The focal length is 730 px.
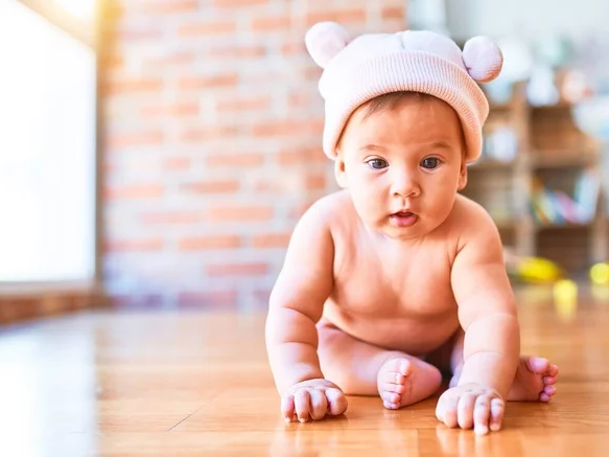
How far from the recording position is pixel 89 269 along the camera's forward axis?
2849 millimetres

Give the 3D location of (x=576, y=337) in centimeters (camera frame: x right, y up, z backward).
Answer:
(59, -24, -159)

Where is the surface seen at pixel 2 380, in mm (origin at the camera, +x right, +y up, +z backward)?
(-483, -242, -1158)

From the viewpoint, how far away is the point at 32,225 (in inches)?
92.2

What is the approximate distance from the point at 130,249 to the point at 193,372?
1.78m

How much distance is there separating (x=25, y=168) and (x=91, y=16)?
870 mm

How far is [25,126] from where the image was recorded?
2257 millimetres

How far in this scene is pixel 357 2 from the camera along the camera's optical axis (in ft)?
8.90

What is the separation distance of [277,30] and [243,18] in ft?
0.48

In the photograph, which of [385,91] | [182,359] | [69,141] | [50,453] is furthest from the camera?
[69,141]

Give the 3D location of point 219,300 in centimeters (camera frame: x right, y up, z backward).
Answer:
(-33, -28, -284)

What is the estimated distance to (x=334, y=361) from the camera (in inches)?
38.4

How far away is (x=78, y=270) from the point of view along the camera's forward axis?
9.08 ft

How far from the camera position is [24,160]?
2.24m

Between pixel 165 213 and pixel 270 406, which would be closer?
pixel 270 406

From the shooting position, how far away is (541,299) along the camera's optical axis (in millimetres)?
3025

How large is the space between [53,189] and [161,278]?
1.90 ft

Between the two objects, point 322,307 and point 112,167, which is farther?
point 112,167

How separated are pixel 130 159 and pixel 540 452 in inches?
97.1

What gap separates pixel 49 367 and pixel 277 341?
0.58m

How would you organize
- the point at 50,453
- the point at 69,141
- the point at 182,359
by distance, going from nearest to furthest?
the point at 50,453 → the point at 182,359 → the point at 69,141

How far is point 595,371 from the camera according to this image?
1107 millimetres
